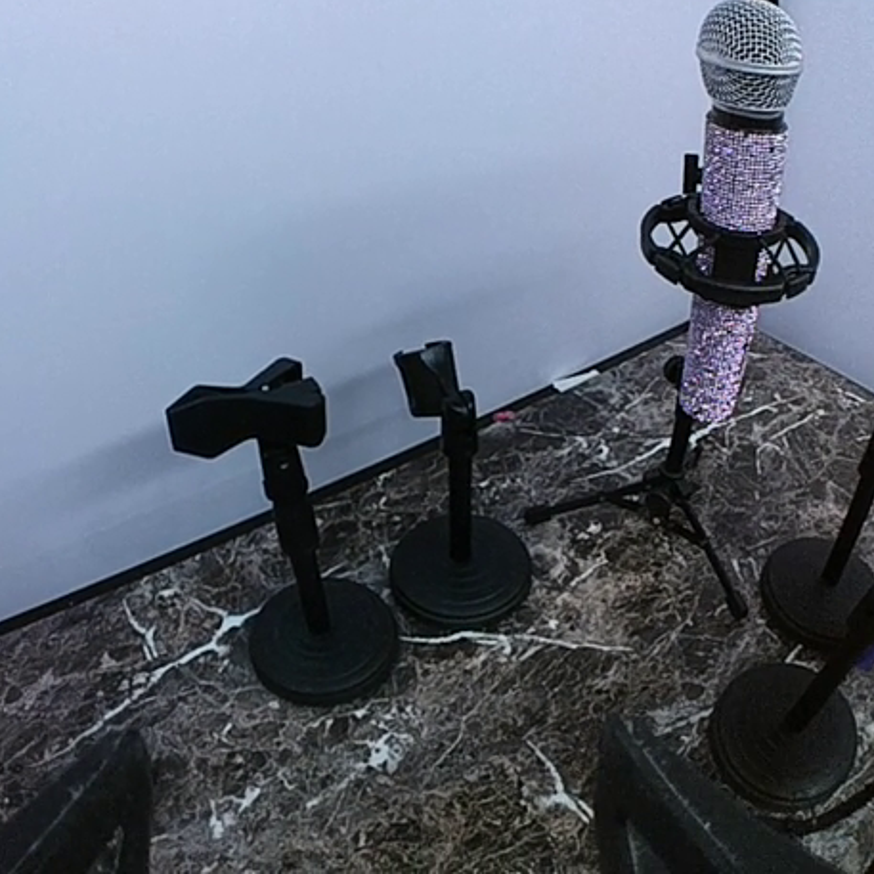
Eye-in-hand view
tcp to the purple microphone near x=750, y=56 along the approach axis, how far
(Unit: mm) No need to be exact. 194mm
How far left or right of the fingertips is the purple microphone near x=750, y=56? (Unit: mm) No need to be exact. right 161mm
How far past the fingertips, in the pointing direction, is the black clip-topped stand near x=326, y=639? (Unit: mm) No need to be exact. 283mm
